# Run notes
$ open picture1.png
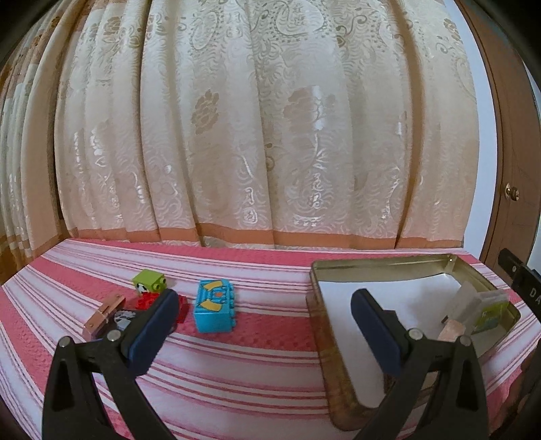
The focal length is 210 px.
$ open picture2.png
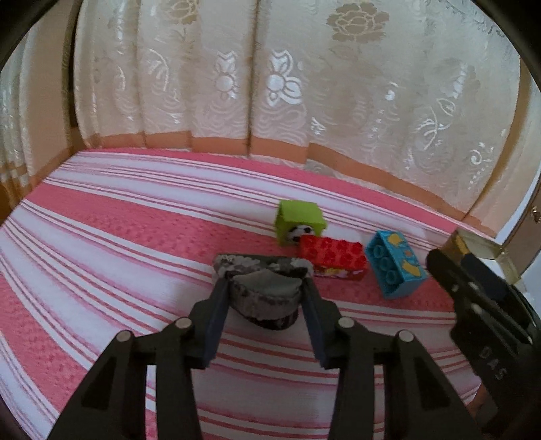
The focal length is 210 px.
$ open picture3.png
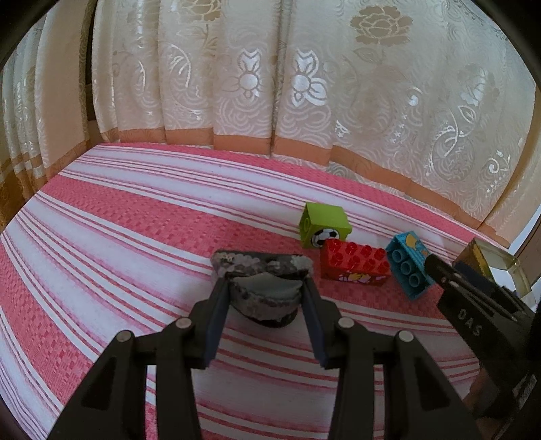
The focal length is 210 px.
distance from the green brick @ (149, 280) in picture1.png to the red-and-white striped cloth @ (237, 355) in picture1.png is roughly 15.4 cm
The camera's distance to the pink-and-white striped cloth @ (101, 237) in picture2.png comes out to 16.2 cm.
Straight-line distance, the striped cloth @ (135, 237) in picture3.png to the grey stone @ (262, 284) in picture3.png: 13.7 cm.
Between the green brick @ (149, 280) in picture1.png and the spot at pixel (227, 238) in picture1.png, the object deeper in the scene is the spot at pixel (227, 238) in picture1.png.
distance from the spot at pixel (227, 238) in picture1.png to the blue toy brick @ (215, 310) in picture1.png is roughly 22.5 cm
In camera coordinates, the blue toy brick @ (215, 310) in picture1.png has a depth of 20.0 cm.
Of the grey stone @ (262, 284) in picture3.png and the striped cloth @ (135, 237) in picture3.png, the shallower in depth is the grey stone.
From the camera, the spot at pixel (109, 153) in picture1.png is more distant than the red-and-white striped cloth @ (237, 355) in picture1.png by 16.8 cm.
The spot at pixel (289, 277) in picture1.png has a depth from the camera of 31.4 cm.
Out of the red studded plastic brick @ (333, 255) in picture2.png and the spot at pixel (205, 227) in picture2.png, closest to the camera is the red studded plastic brick @ (333, 255) in picture2.png.
